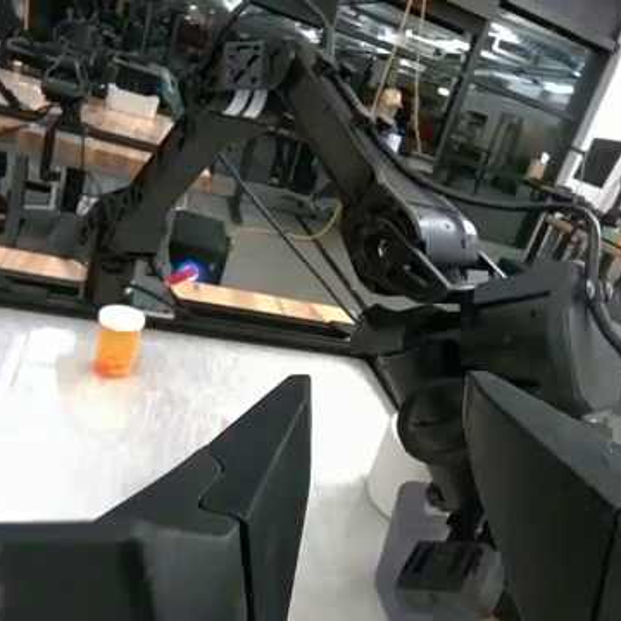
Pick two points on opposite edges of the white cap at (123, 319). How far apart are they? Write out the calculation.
True size ≈ 4.4 cm
Endpoints: (99, 319), (144, 319)
Apparent size = 144 - 99 = 45 px
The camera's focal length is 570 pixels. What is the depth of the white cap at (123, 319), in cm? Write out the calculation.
Depth = focal length × true size / apparent size = 570 × 4.4 / 45 = 55.7 cm
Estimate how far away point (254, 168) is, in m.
4.626
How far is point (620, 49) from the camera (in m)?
5.330
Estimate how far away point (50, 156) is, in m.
1.478
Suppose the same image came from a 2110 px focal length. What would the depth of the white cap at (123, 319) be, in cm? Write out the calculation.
Depth = focal length × true size / apparent size = 2110 × 4.4 / 45 = 206.3 cm
